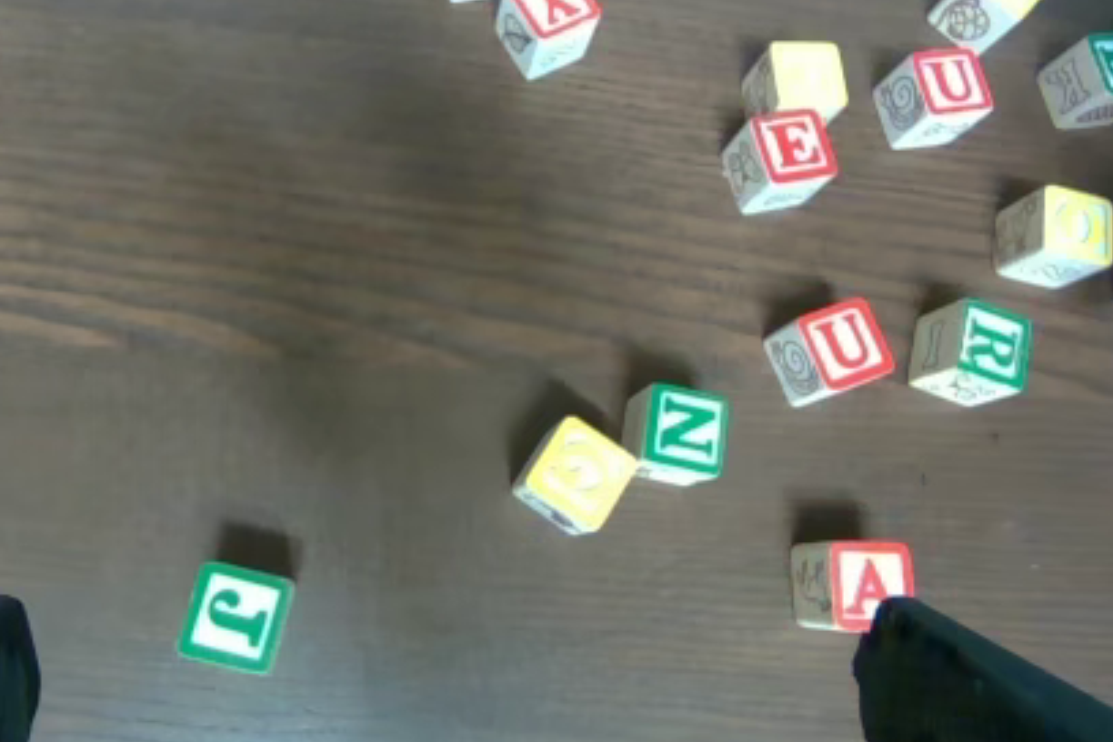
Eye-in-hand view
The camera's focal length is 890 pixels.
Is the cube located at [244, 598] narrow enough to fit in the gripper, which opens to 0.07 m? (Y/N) Y
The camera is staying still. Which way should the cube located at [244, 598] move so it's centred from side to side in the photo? right
